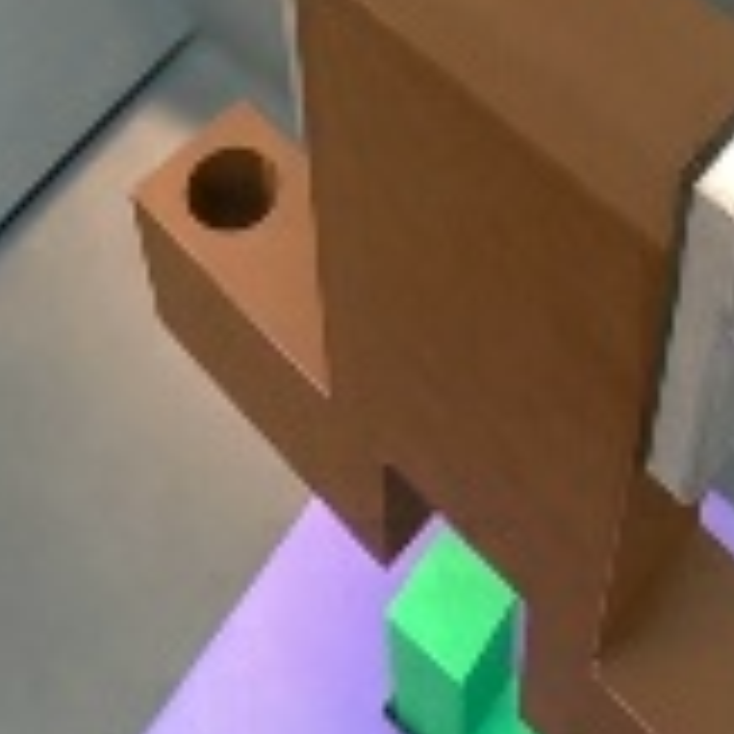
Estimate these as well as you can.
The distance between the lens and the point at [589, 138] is twelve centimetres.
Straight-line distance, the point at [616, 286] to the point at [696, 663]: seven centimetres.
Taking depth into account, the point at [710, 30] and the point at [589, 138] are two centimetres apart.
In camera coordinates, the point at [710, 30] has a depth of twelve centimetres.
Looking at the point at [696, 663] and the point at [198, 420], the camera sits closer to the point at [696, 663].
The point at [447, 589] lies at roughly thirty-three centimetres from the camera.
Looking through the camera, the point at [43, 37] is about fifty-seven centimetres away.
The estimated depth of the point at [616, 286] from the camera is twelve centimetres.
